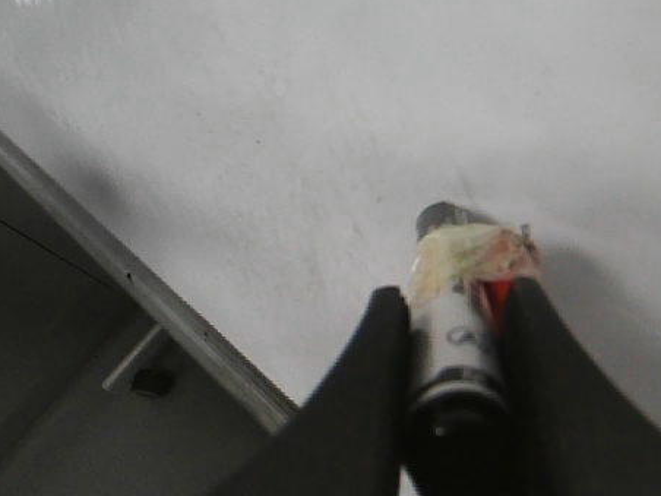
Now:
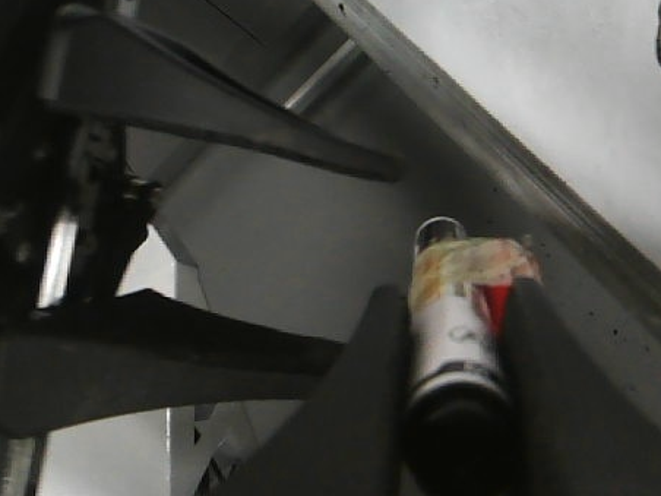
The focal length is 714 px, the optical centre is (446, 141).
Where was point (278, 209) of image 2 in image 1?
[130, 468]
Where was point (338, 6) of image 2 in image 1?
[126, 275]
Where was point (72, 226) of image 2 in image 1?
out of view
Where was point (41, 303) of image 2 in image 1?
out of view
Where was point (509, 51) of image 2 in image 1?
[257, 309]
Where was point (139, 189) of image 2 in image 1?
moved
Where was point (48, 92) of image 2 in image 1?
out of view
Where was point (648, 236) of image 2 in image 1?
hidden
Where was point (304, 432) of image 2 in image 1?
on the gripper
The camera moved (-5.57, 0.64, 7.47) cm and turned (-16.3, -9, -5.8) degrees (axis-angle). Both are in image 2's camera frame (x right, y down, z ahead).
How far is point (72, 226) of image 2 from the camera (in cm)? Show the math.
In image 1: out of view, so can't triangulate
Estimated depth ≈ 17.4 cm
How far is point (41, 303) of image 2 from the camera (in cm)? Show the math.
In image 1: out of view, so can't triangulate
Estimated depth ≈ 16.3 cm
